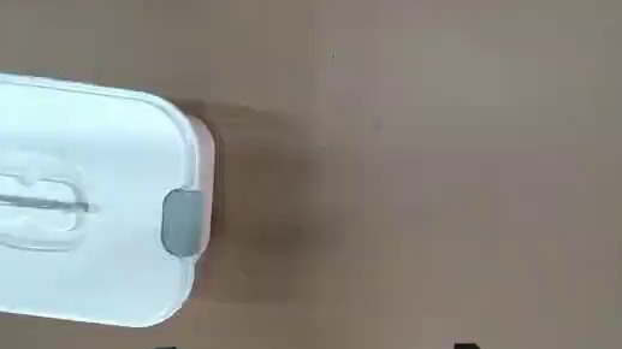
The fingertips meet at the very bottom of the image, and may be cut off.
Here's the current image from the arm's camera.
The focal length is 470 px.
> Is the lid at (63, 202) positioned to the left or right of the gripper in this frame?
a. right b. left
b
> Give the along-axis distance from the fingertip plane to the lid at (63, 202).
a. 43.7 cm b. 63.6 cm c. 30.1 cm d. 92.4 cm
c
